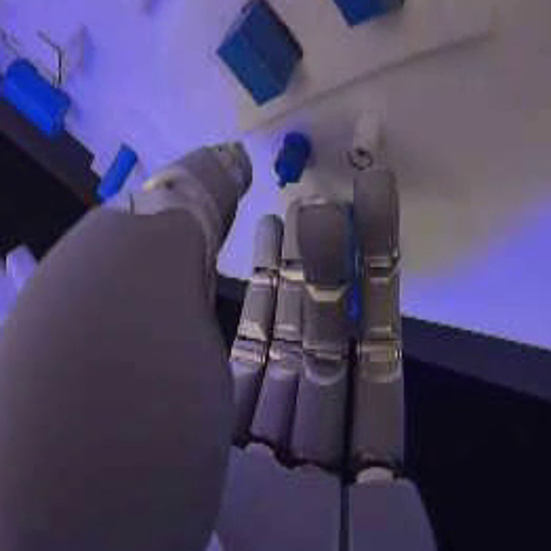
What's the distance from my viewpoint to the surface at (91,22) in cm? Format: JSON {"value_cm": 10.7}
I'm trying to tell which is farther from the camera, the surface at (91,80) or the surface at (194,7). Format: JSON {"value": "surface at (91,80)"}
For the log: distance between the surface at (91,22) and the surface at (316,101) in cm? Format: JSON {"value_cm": 12.2}
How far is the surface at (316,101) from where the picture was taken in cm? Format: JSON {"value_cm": 10.6}
